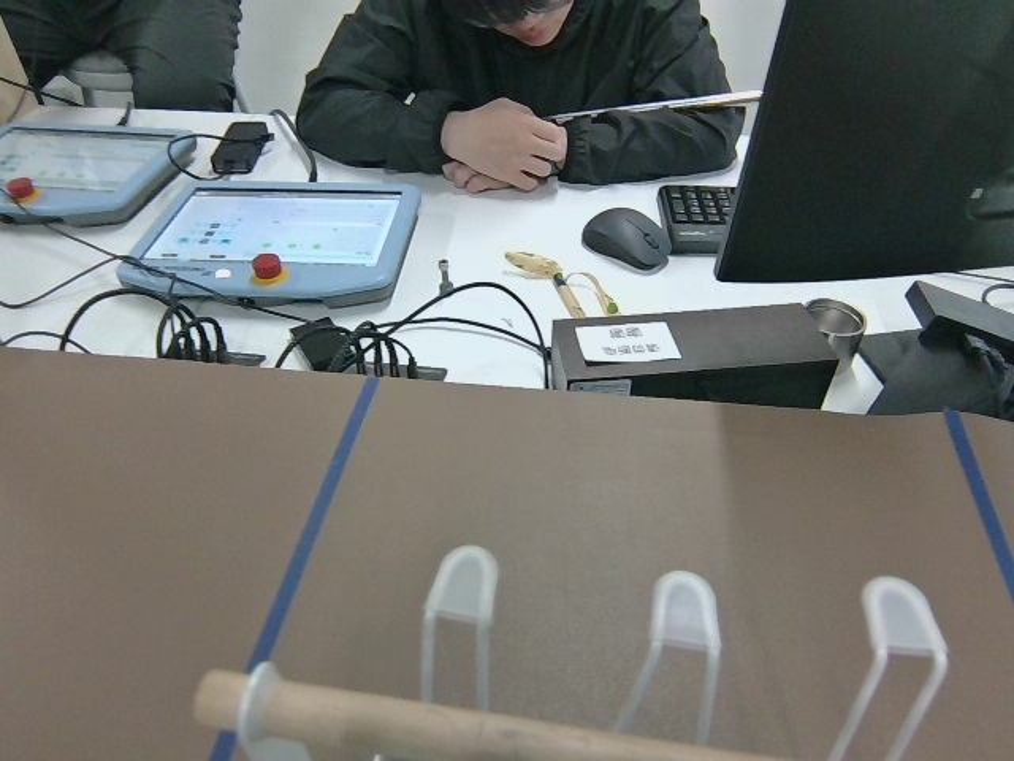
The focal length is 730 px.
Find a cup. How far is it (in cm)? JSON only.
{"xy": [840, 321], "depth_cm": 68.0}
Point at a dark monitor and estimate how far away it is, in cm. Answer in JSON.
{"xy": [878, 167], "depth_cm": 49.9}
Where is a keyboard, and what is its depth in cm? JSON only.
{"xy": [694, 210], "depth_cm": 87.8}
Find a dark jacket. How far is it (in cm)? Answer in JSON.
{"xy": [403, 64], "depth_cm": 101.2}
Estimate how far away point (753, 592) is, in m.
0.401
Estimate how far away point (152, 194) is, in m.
0.942
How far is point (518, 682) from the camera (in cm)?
36.4
